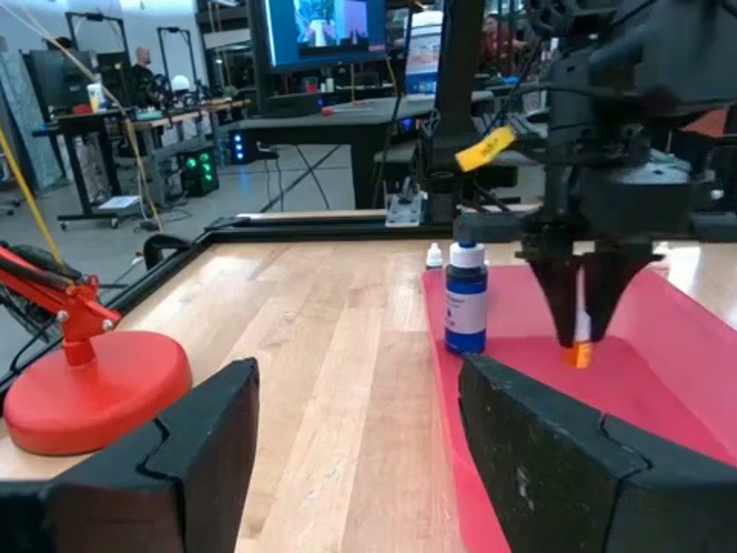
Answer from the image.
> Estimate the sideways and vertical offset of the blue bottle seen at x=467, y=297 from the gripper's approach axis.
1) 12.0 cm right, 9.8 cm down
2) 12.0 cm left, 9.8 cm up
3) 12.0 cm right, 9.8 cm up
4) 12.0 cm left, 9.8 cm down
1
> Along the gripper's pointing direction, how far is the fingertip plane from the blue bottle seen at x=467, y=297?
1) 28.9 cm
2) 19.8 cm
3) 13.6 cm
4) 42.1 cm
1
